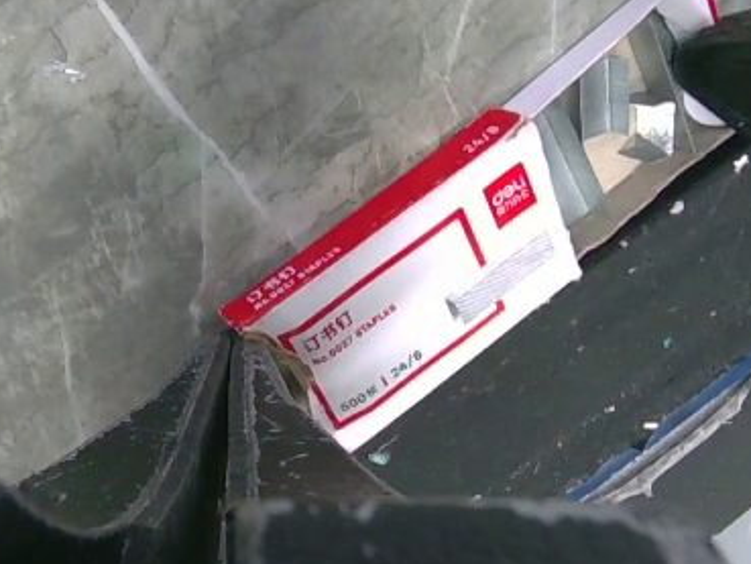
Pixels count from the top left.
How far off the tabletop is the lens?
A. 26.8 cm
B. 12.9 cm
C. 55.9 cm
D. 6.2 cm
B.
